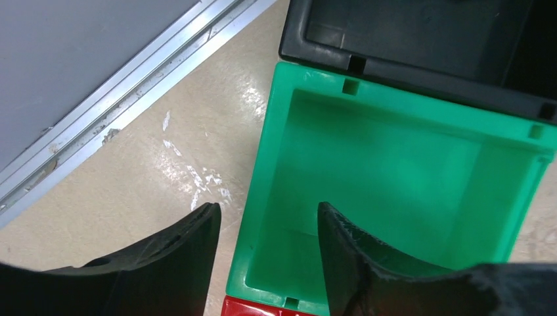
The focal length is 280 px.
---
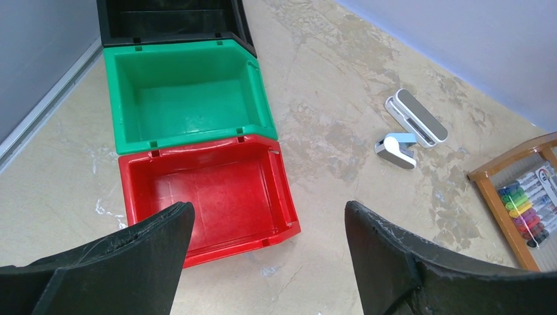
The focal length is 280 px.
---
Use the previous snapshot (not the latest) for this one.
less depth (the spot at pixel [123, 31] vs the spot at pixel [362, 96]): the spot at pixel [362, 96]
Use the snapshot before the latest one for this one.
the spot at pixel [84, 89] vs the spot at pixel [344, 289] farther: the spot at pixel [84, 89]
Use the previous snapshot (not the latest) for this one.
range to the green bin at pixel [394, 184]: 21.5cm
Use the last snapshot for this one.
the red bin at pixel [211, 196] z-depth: 36.1cm
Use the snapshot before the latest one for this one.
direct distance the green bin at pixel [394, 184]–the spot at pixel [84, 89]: 25.2cm
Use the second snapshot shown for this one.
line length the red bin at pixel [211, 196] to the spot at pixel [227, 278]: 10.2cm
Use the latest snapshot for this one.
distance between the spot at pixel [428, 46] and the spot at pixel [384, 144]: 23.8cm
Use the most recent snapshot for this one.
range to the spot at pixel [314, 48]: 46.2cm
